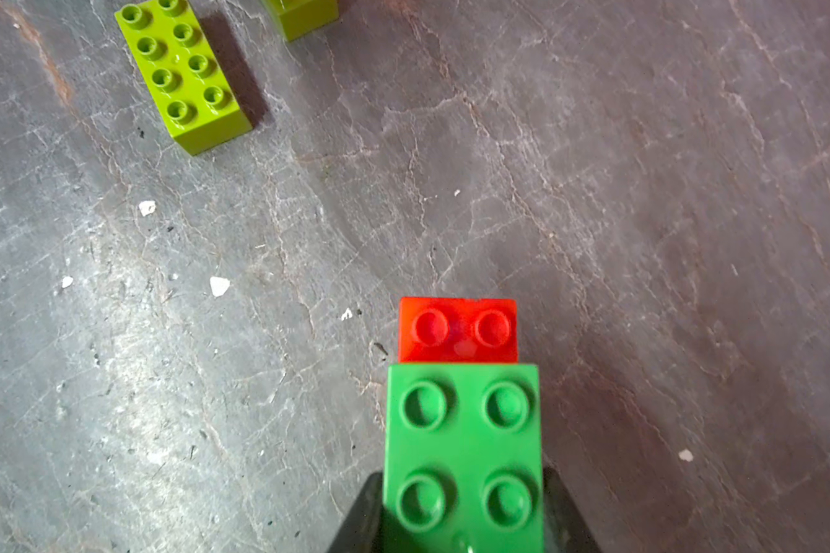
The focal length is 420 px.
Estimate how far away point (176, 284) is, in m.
0.192
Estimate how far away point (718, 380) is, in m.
0.222
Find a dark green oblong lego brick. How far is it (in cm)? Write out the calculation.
Pixel: (461, 528)
Edges: (383, 503), (541, 503)
Apparent size = 541 - 383 = 158 px
Real size: about 3.0 cm
Distance from the camera = focal length * real size / apparent size = 420 * 3.0 / 158 = 8.0 cm
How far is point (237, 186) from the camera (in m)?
0.203
